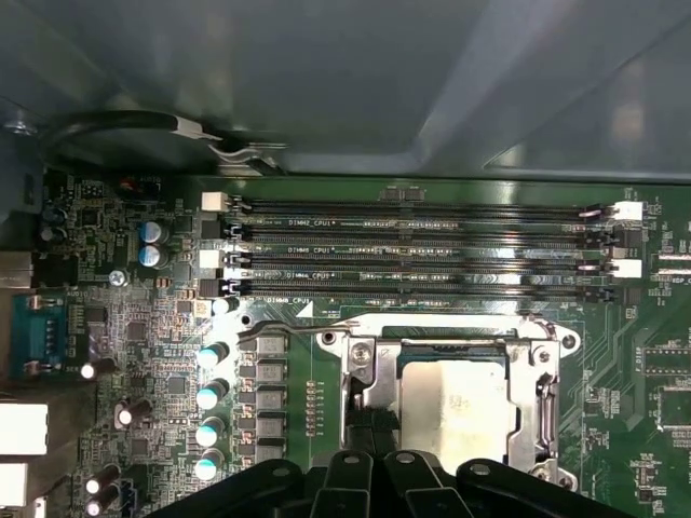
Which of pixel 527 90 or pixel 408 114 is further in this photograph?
pixel 408 114

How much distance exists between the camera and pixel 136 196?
0.555ft

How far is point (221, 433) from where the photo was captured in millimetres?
167

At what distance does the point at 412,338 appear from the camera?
0.548 ft

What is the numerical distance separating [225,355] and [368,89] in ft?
0.38

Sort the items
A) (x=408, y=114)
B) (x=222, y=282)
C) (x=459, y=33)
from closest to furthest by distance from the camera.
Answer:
1. (x=459, y=33)
2. (x=408, y=114)
3. (x=222, y=282)

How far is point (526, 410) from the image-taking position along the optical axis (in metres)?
0.16

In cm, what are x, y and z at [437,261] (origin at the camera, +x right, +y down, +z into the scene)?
(3.6, -0.1, 16.9)

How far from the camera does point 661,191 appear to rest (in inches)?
6.75

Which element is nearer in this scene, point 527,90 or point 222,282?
point 527,90

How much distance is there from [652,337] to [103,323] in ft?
0.72

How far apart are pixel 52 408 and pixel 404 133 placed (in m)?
0.15

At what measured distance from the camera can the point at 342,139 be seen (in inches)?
5.61

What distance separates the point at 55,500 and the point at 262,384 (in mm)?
87

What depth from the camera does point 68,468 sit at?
0.16m

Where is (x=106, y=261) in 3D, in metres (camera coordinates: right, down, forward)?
(-0.095, -0.001, 0.169)

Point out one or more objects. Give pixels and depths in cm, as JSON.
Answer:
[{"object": "pale silvery square cpu", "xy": [454, 414], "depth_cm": 16.1}, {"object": "green motherboard", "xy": [626, 325], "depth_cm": 17.1}]

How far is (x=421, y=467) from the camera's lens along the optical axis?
4.34 inches
